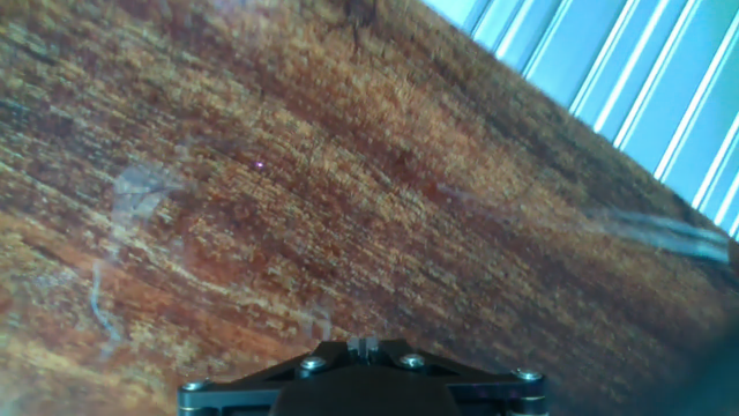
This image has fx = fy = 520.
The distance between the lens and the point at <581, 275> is 12.7 inches.
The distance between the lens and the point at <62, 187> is 9.2 inches.
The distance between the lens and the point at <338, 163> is 10.6 inches.
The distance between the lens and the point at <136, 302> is 9.7 inches.
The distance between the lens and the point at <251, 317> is 10.3 inches.
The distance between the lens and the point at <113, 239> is 9.5 inches.
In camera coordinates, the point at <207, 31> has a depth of 9.7 inches.
